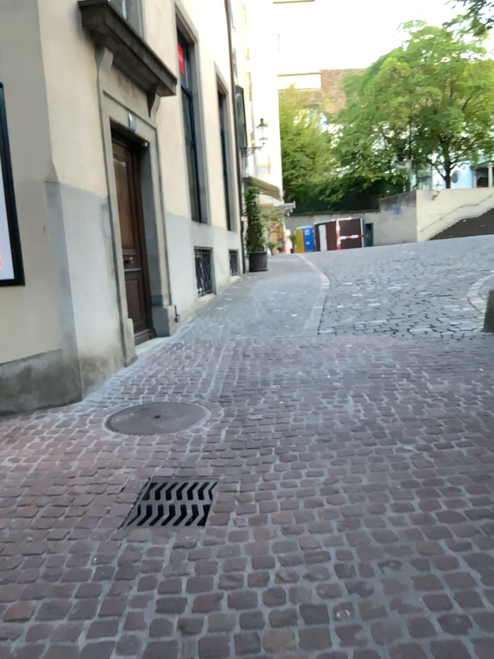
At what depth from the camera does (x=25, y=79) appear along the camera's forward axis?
13.1 ft

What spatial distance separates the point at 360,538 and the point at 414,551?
22cm

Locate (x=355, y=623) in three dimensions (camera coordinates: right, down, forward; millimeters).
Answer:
(343, 943, 1734)

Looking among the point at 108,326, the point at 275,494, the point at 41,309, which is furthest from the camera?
the point at 108,326

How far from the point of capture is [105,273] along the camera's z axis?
4.93m

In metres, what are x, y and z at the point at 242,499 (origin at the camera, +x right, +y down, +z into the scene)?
(-0.02, 0.85, 2.66)

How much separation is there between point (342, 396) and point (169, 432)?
1.28m

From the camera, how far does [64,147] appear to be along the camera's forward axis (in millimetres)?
4246

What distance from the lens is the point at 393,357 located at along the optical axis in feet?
15.9

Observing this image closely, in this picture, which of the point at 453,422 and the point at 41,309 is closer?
the point at 453,422

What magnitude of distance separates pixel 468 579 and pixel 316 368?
2.96m

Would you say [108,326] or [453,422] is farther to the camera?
[108,326]

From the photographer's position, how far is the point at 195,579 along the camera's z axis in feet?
6.70

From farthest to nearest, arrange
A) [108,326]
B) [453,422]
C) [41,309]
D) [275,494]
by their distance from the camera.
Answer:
1. [108,326]
2. [41,309]
3. [453,422]
4. [275,494]

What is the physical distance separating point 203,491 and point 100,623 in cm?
98

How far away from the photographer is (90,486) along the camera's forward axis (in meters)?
2.87

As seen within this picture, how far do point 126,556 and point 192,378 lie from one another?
261 centimetres

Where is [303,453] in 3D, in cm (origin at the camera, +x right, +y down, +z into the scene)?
(33, 74, 312)

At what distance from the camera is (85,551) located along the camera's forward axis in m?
2.28

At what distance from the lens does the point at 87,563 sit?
2.19 metres

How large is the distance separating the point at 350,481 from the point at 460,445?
71 centimetres

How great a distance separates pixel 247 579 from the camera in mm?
2010

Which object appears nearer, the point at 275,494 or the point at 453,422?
the point at 275,494
